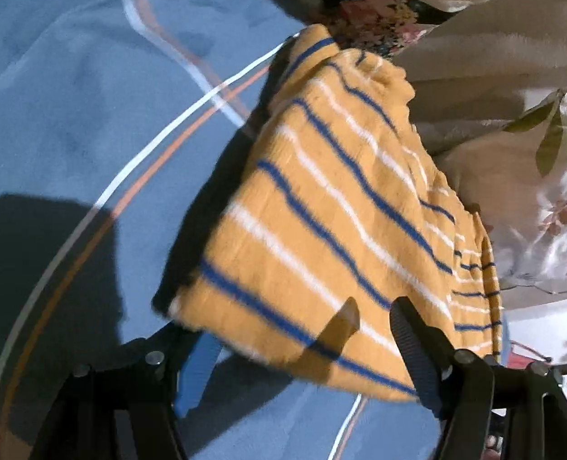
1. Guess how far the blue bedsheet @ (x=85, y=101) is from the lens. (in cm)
Depth: 8.6 cm.
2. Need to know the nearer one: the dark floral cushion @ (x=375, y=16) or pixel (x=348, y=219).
Pixel (x=348, y=219) is nearer.
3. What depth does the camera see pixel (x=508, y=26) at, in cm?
15.2 cm.
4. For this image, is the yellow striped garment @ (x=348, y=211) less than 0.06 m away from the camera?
No
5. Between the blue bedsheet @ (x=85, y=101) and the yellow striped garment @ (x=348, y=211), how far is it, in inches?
That's roughly 5.2 in.
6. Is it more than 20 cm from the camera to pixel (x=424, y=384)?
No
